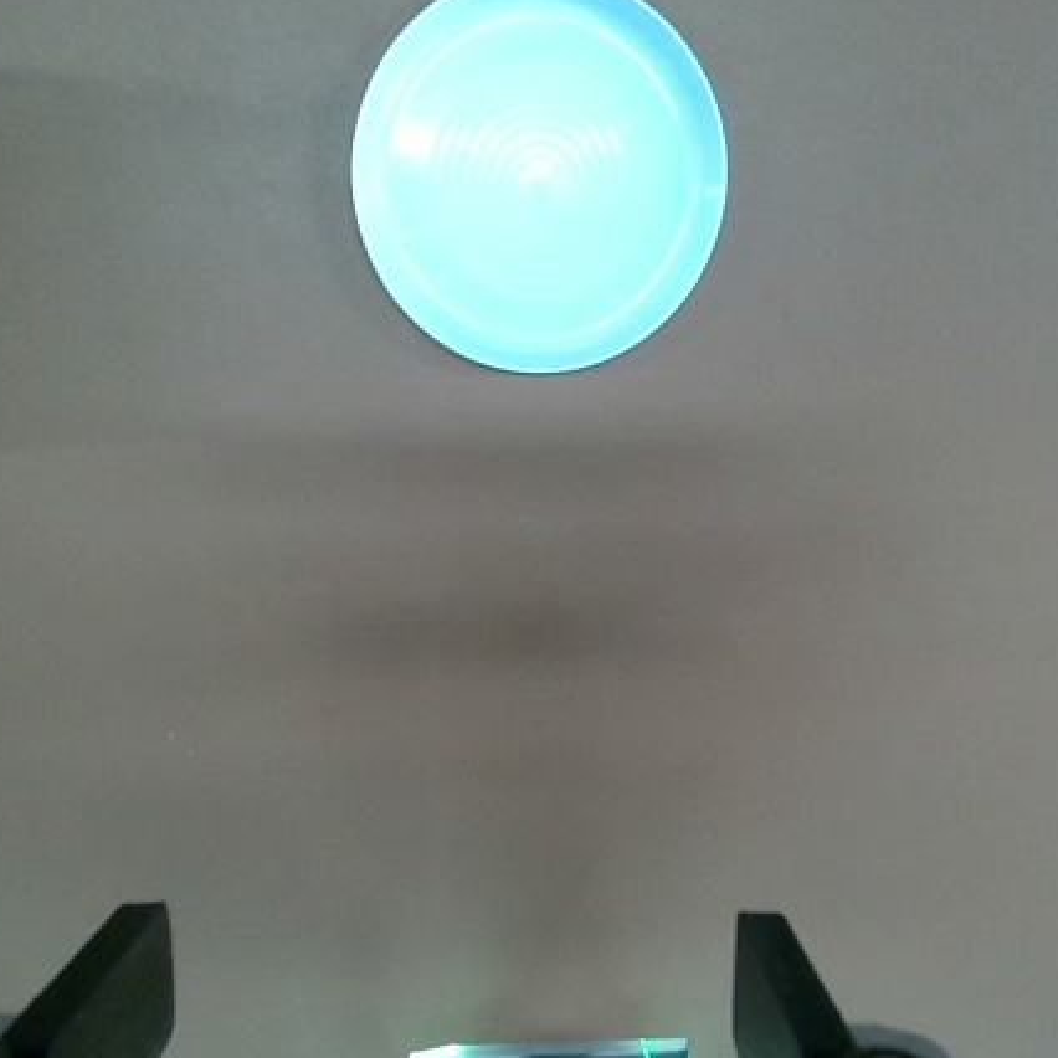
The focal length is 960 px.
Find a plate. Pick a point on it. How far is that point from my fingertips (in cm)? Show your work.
Where the fingertips would meet: at (462, 935), depth: about 16.4 cm
Plate: at (537, 135), depth: about 47.2 cm
Forward = object depth - fingertip depth = 47.2 - 16.4 = 30.8 cm
Right of the fingertips: about 1.7 cm
Down from the fingertips: about -28.2 cm
Straight-line distance = sqrt(forward^2 + right^2 + down^2) = sqrt(30.8^2 + 1.7^2 + (-28.2)^2) = 41.8 cm
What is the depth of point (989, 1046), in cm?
68.6
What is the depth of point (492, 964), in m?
0.64
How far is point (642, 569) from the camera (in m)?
0.55
